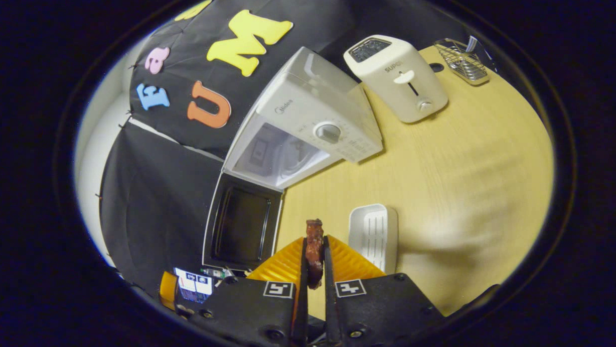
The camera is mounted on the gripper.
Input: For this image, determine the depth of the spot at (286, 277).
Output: ~0.075 m.
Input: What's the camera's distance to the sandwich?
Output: I can't tell, because I don't see any sandwich.
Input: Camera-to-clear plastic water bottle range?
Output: There isn't a clear plastic water bottle in this view.
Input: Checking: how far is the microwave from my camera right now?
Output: ~0.229 m.
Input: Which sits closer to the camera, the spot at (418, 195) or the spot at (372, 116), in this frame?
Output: The spot at (418, 195).
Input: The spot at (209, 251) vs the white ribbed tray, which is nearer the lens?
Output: The white ribbed tray.
